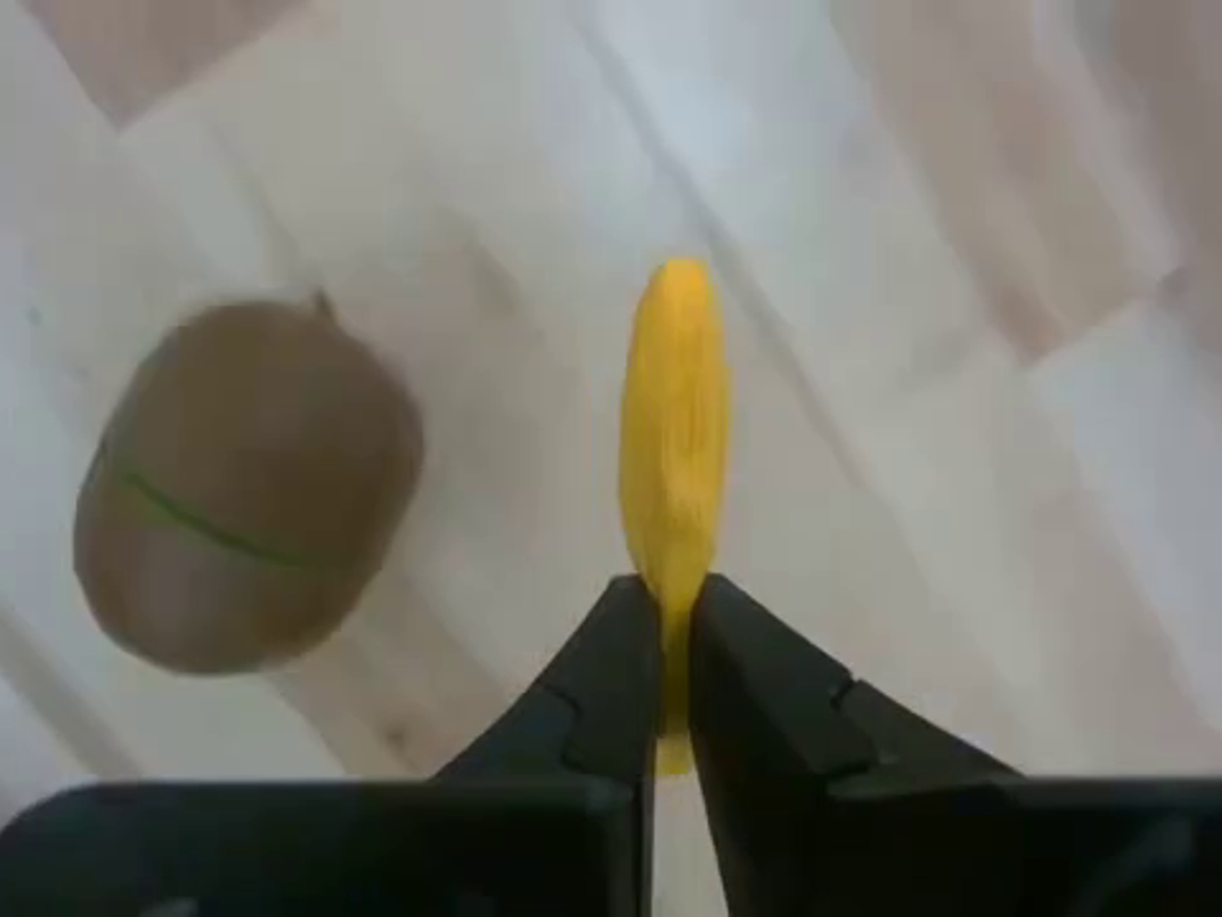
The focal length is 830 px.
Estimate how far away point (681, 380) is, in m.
0.097
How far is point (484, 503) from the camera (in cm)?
17.6
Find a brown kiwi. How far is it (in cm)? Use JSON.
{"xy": [248, 485], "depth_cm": 12.7}
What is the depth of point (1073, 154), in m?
0.179
